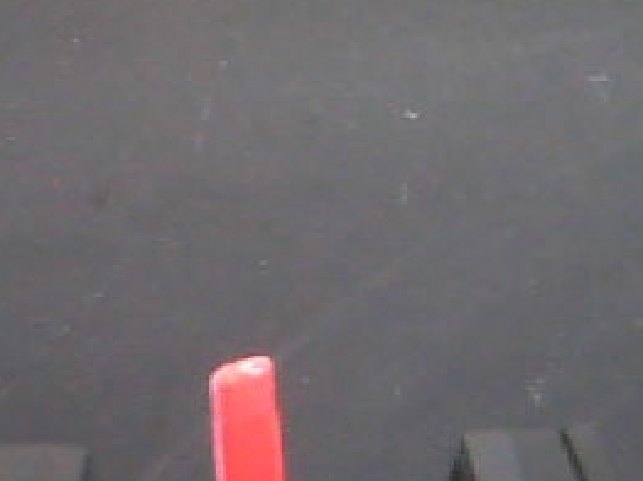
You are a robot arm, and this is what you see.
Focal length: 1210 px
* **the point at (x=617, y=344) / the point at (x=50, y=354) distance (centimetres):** 13.1
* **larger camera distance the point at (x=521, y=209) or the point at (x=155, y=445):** point at (x=521, y=209)
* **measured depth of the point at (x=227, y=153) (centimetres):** 31.5
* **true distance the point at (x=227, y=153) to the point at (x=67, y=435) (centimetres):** 9.8
